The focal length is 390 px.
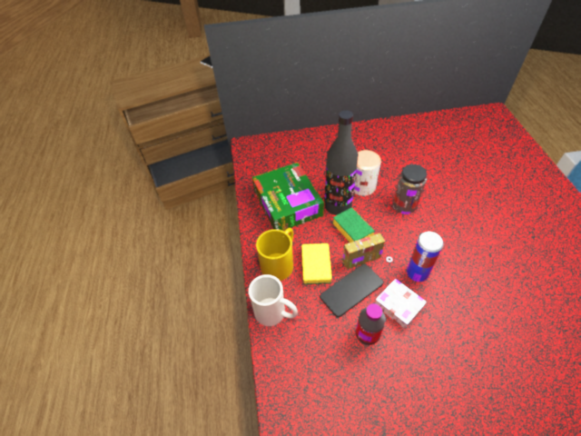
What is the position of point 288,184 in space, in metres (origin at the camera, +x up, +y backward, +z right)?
(0.090, -1.053, -0.006)

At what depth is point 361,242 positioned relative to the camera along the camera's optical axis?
0.906 m

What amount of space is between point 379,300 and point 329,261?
0.151 m

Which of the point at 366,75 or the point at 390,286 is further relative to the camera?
the point at 366,75

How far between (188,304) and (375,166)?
3.818 ft

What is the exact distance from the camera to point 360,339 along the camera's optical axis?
82.2 centimetres

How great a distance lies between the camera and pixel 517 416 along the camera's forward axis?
733 millimetres

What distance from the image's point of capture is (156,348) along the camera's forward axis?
1.660m

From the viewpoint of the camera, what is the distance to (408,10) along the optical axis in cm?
104.2

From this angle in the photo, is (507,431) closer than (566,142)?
Yes

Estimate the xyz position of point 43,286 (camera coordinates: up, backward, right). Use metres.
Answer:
(-0.331, -1.873, -1.194)

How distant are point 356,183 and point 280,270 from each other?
0.339 meters

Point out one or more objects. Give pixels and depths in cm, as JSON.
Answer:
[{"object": "phone", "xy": [350, 290], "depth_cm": 90.3}, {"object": "bottle", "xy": [341, 168], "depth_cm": 91.7}, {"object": "jar", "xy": [409, 188], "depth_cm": 96.5}, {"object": "can", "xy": [367, 173], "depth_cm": 102.0}]

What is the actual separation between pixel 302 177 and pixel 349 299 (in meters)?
0.362

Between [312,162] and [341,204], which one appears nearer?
[341,204]

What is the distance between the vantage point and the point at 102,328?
1727mm

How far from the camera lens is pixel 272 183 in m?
1.057

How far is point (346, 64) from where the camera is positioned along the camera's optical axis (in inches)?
44.76
